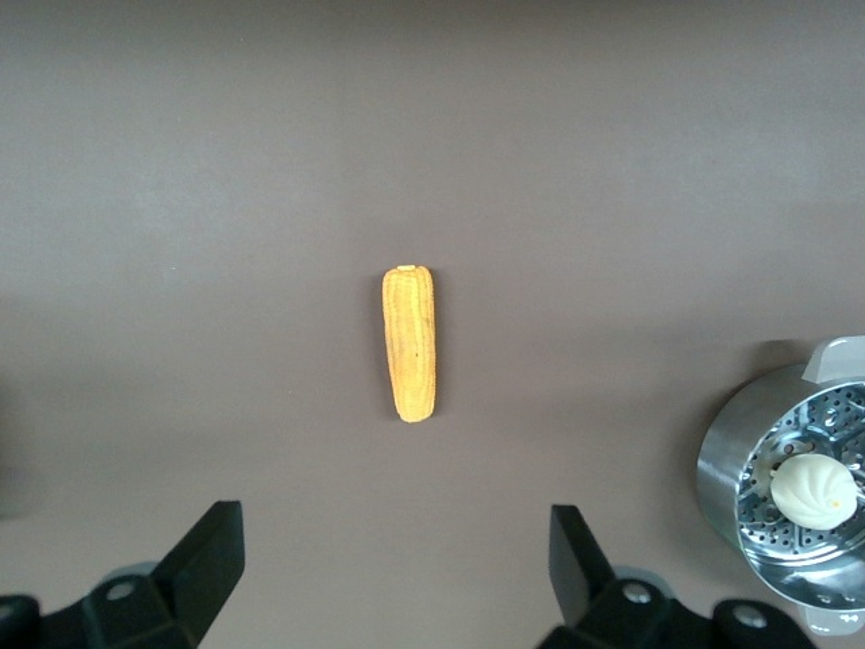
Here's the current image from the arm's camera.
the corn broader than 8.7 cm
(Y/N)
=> N
